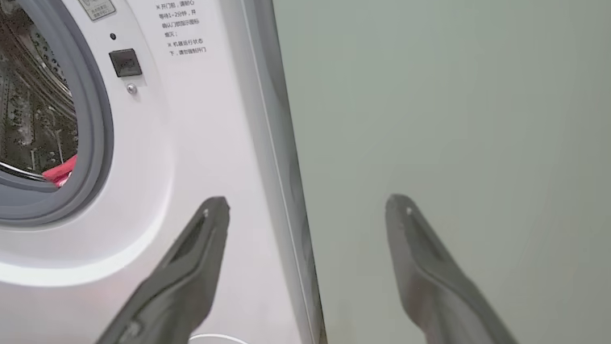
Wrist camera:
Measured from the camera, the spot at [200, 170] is 0.37 metres away.
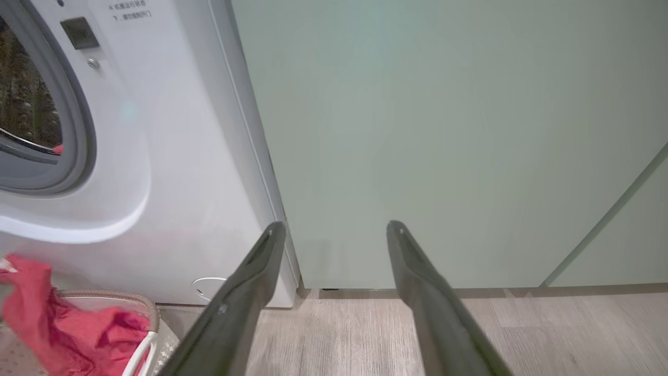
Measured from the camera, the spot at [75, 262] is 0.42 metres away.
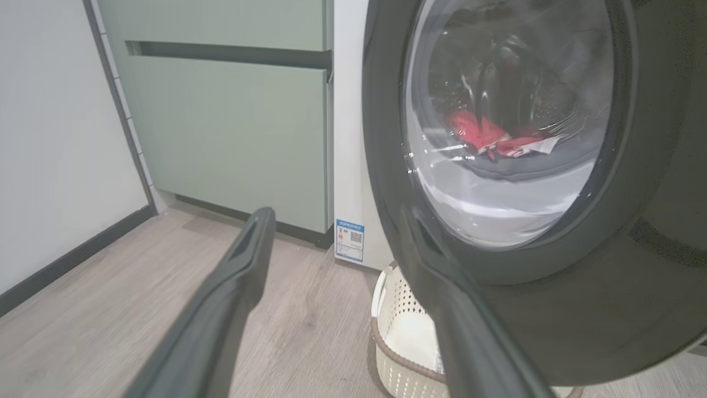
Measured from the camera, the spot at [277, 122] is 0.68 metres away.
